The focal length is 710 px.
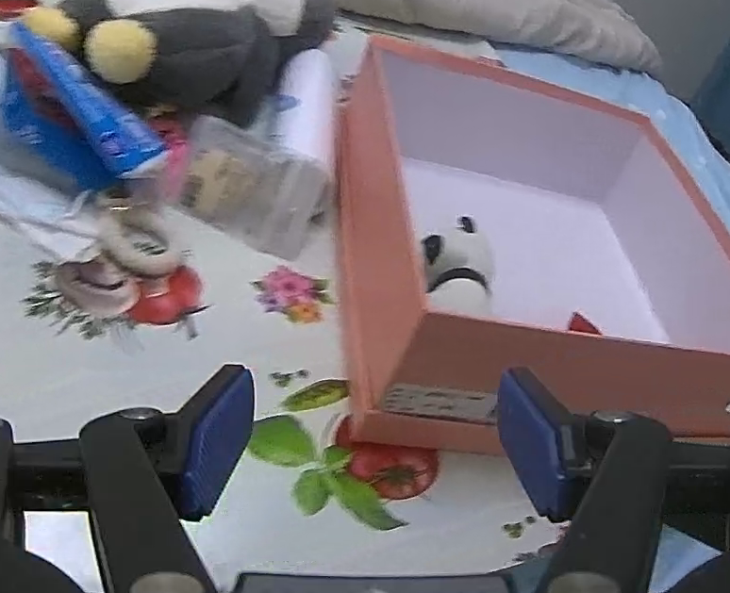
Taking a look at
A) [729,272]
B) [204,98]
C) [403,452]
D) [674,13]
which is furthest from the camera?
[674,13]

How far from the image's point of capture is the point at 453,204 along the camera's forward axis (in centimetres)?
66.0

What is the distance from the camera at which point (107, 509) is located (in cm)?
7.6

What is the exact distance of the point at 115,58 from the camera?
494 millimetres

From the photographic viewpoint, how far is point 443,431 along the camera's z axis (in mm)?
442

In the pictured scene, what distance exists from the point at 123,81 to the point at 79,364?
231 millimetres

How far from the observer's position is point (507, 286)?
604mm

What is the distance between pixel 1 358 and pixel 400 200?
0.872 ft

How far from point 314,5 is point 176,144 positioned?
0.22 m

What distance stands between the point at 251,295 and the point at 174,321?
0.06m

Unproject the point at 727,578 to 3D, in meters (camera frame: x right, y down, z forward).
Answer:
(0.035, 0.028, 0.059)

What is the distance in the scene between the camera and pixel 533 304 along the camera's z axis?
59.6cm

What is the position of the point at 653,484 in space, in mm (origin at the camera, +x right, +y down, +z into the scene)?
(36, 24, 81)

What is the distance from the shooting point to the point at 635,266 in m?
0.67

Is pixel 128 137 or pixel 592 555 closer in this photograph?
pixel 592 555

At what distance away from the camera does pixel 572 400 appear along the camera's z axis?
0.43 meters

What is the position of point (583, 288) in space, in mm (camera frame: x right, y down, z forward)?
(201, -6, 635)

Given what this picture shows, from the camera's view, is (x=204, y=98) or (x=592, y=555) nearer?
(x=592, y=555)

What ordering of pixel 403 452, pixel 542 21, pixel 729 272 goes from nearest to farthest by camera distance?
pixel 403 452
pixel 729 272
pixel 542 21

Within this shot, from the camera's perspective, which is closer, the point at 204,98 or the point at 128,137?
the point at 128,137

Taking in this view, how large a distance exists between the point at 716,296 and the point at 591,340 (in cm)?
23.0

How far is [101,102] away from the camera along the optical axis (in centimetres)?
46.7

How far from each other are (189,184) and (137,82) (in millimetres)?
93
